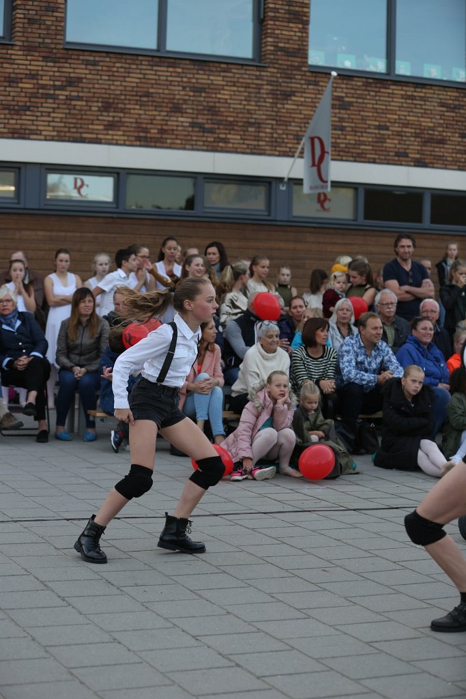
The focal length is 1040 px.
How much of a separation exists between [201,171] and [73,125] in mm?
2263

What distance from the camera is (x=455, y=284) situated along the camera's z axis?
14586mm

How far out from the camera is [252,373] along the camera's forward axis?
35.5 feet

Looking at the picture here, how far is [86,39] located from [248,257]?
4.47m

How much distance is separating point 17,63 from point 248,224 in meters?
4.64

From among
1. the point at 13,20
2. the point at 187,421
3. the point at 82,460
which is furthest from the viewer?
the point at 13,20

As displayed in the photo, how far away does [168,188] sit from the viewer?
1756 centimetres

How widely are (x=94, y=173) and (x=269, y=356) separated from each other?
732 cm

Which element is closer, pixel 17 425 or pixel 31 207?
pixel 17 425

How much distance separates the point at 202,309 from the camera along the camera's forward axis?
6.75 m

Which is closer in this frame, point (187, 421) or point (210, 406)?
point (187, 421)

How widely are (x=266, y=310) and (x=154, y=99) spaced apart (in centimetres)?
684

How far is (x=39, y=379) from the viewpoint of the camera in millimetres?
11828

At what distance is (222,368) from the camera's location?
11.9 meters

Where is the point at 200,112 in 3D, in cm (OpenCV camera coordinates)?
(-55, -398, 1747)

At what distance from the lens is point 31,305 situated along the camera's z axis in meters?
13.5

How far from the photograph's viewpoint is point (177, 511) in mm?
6945

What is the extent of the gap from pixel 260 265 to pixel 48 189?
5334mm

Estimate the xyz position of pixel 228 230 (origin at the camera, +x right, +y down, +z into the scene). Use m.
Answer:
(-0.07, -2.05, 17.94)

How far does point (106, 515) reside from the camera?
21.8ft

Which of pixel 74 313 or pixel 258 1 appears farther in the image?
pixel 258 1

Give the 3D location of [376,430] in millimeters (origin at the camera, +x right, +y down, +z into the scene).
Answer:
(1736, 975, 12555)

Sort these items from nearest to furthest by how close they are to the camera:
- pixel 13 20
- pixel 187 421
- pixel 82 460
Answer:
1. pixel 187 421
2. pixel 82 460
3. pixel 13 20
